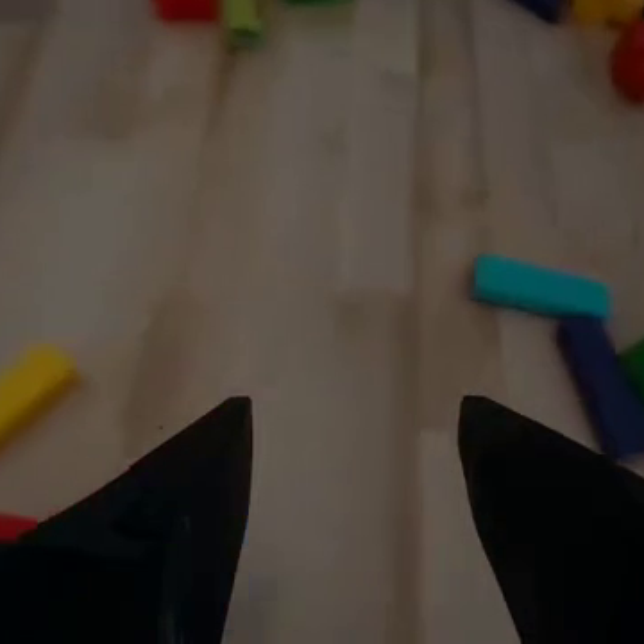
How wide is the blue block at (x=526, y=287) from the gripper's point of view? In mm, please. 26 mm or so.
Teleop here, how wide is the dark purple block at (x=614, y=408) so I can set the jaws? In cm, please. It measures about 2.5 cm.
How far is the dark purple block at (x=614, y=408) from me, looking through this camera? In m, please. Roughly 0.286 m from the viewpoint.
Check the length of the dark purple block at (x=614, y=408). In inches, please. Estimated 2.9 in.
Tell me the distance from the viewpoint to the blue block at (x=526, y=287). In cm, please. Estimated at 31.6 cm.
